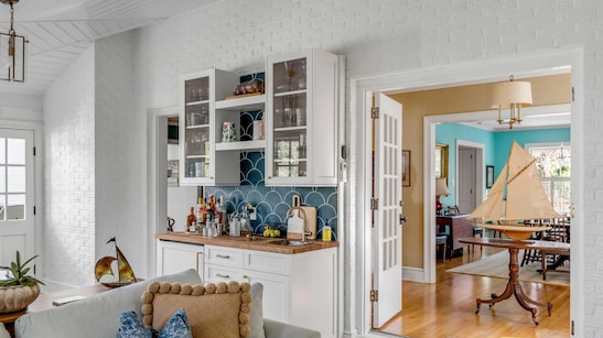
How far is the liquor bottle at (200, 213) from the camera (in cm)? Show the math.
Endpoints: (201, 197), (200, 229)
Physical size ~ 31.3 cm
Apparent size = sqrt((201 - 200)**2 + (229 - 197)**2) = 32 px
Focal length ~ 510 px
Depth = focal length * physical size / apparent size = 510 * 31.3 / 32 = 498.8 cm
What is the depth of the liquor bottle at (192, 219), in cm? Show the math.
Endpoints: (191, 206), (191, 232)
Physical size ~ 24.9 cm
Apparent size = 232 - 206 = 26 px
Depth = focal length * physical size / apparent size = 510 * 24.9 / 26 = 488.4 cm
